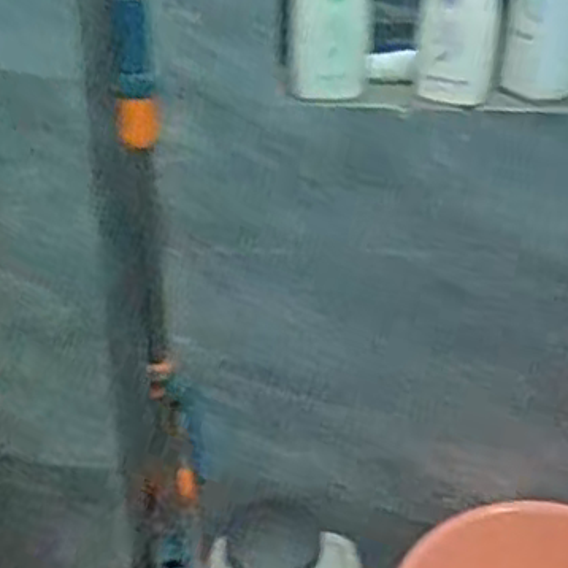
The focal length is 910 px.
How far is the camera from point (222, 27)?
952 mm

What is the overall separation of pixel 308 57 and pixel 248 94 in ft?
0.249

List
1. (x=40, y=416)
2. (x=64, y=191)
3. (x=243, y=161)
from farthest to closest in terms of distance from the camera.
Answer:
1. (x=243, y=161)
2. (x=40, y=416)
3. (x=64, y=191)

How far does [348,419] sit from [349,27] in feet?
1.722

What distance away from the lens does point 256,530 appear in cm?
116.9

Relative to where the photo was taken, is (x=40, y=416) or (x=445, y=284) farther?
(x=445, y=284)

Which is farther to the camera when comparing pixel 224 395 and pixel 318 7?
pixel 224 395

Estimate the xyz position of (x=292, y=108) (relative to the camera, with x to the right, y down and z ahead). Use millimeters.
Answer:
(10, -190, 995)

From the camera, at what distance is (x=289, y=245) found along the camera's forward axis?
1090 mm

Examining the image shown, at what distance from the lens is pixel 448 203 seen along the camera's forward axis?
3.376 feet

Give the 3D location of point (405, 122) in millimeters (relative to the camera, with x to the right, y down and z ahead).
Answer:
(131, -173, 977)

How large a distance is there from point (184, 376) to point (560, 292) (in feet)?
1.608

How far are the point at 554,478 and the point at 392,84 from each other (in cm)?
63.5

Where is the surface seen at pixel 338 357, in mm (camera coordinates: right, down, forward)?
(72, 96, 1188)

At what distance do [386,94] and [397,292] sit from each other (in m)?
0.254

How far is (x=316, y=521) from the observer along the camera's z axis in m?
1.312

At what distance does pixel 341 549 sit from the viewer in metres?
1.209

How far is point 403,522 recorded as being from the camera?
1.322m

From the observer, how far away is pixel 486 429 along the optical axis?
1.250 meters

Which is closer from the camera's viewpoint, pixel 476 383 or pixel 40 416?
pixel 40 416

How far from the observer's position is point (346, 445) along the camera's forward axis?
1259 millimetres

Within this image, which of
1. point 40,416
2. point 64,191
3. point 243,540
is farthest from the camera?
point 243,540

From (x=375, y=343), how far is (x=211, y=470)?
290mm
